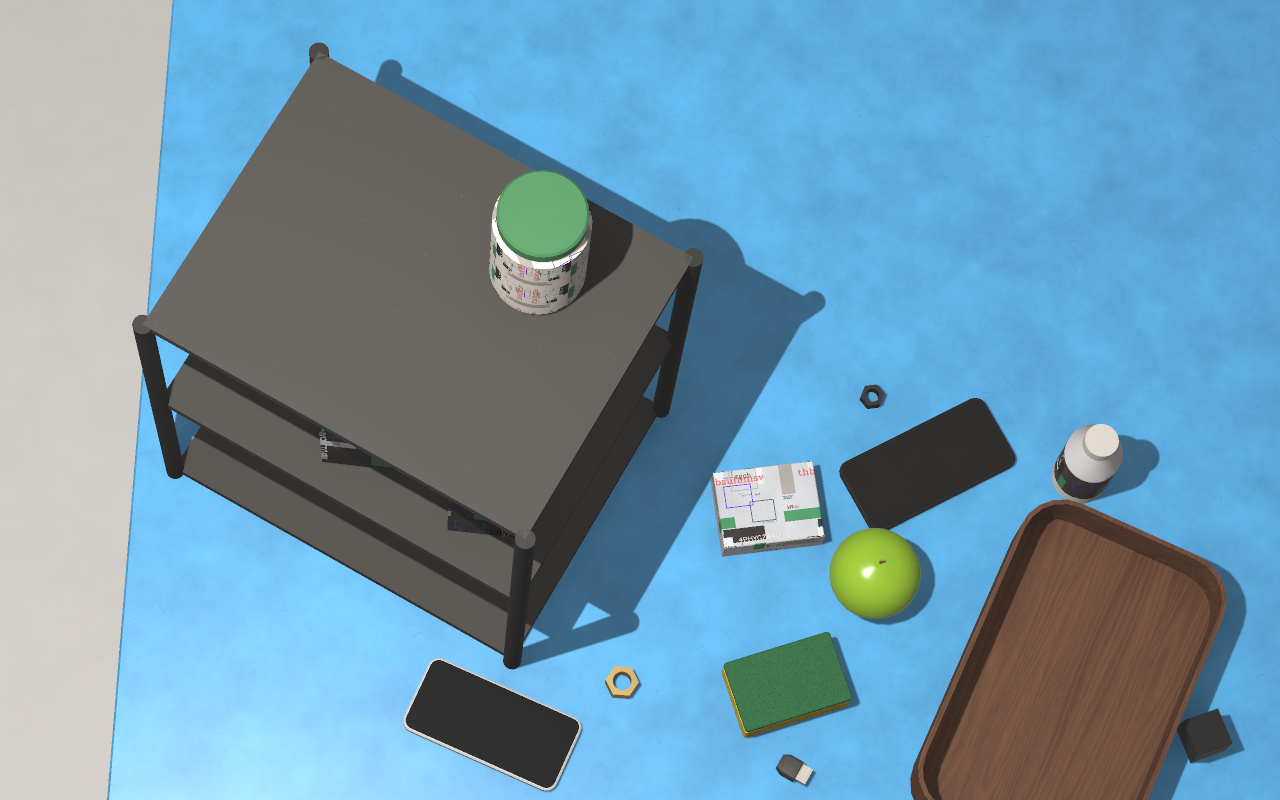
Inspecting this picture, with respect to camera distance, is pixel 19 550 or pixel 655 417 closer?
pixel 655 417

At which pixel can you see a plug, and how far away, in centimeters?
[793,769], 317.9 centimeters

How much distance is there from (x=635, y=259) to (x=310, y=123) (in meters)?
0.28

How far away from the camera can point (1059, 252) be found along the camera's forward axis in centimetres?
335.4

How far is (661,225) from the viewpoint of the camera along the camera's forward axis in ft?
10.96

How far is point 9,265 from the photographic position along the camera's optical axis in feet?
13.10

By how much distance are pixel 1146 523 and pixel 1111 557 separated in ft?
0.16

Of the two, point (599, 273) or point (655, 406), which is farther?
point (655, 406)

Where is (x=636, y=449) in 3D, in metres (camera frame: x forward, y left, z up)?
(3.269, 0.003, -0.045)

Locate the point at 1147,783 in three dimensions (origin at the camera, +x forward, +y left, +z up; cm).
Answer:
(316.6, -44.4, -33.5)

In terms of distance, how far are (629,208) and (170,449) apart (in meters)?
0.49

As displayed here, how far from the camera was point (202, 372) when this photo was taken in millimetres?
3052

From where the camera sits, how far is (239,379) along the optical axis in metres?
2.85

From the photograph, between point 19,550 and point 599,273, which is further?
point 19,550

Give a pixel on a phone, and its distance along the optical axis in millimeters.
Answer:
(927, 465), 3276 millimeters

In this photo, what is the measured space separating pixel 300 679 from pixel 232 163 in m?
0.49

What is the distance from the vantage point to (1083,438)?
3192 mm

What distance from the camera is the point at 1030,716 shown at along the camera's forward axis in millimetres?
3217

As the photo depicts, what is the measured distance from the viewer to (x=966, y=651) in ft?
10.43
